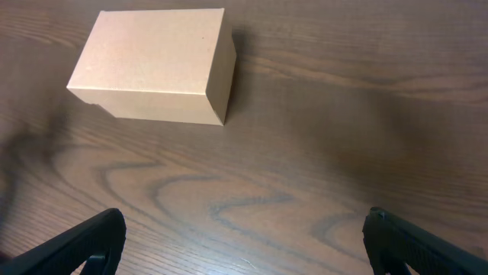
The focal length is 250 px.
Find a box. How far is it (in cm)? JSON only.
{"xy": [153, 72], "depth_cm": 30.5}
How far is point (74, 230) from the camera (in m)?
0.072
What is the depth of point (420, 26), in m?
0.386
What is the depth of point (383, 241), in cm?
8.2
